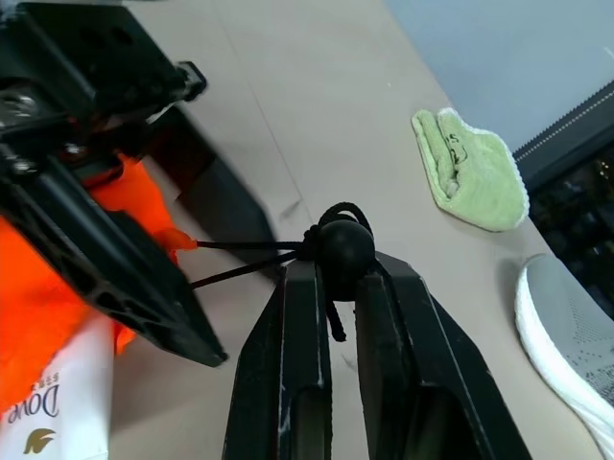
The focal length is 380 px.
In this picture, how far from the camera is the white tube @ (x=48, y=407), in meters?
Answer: 0.148 m from the camera.
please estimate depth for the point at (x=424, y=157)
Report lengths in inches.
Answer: Roughly 17.6 in from the viewpoint.
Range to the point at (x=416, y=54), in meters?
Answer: It's about 0.633 m away.
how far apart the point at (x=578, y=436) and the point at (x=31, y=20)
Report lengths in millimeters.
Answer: 464 mm
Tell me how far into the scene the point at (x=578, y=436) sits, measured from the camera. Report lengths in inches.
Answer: Estimated at 13.2 in.
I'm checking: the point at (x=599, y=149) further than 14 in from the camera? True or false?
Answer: True.
